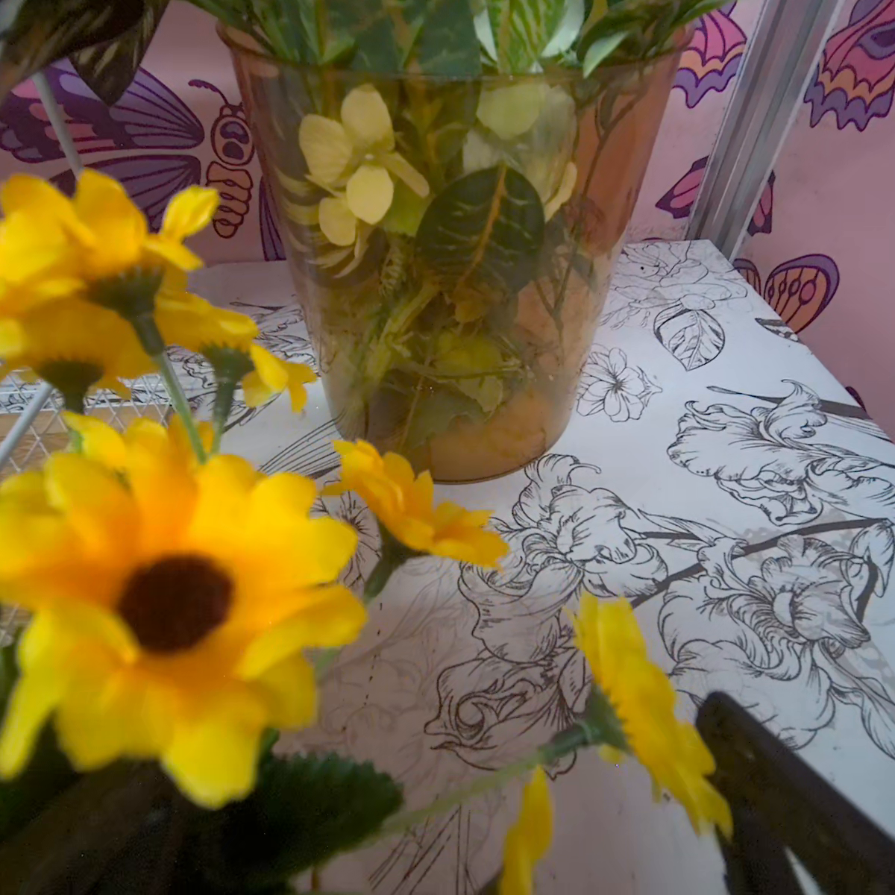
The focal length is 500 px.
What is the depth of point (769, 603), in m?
0.210
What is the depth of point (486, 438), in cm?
23.6
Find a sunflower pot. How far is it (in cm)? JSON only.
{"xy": [456, 191], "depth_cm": 15.2}
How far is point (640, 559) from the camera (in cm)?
22.4
